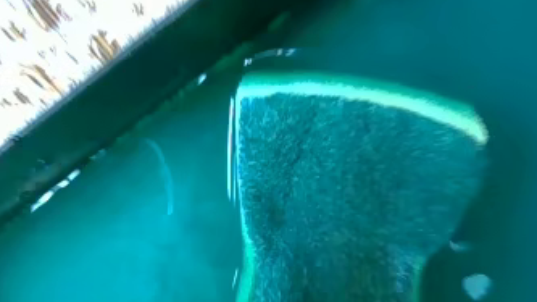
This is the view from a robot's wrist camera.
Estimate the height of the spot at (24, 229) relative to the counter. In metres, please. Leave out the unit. 0.000
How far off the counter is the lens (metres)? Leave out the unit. 0.133
